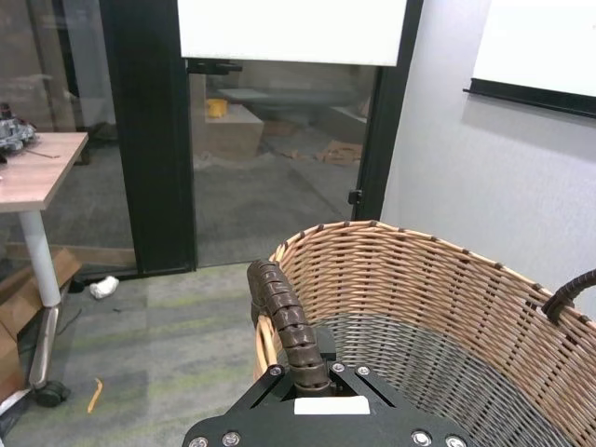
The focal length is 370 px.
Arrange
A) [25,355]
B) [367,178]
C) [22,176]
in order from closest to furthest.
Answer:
[22,176] → [25,355] → [367,178]

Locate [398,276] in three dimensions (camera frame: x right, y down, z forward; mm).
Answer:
(96, 45, 336)

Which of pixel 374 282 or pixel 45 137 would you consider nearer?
pixel 374 282

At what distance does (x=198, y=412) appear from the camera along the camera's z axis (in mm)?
1202

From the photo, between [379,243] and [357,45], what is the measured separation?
155.8 cm

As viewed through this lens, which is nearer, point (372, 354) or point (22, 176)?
point (372, 354)

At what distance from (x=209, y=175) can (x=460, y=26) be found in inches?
48.75

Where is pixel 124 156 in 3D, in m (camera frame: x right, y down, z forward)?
(-0.714, -0.296, 1.532)

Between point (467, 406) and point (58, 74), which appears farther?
point (58, 74)

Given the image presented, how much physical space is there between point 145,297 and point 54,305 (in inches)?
15.29

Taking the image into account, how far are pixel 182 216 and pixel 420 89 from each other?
127.7 cm

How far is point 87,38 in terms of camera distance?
1.32 metres

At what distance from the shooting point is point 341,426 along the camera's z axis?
0.268 ft

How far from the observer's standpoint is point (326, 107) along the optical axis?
176.8 centimetres

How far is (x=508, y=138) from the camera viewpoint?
1310 millimetres

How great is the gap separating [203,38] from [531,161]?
129.2cm

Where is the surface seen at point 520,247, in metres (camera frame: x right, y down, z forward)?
(0.823, 0.073, 1.319)

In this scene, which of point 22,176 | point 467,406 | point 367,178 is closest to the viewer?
point 467,406

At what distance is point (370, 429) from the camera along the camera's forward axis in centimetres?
8.1

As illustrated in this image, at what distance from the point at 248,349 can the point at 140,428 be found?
465mm

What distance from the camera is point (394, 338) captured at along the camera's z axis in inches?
13.65

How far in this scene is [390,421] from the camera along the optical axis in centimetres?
8.3

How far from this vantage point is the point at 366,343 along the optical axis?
0.35 meters
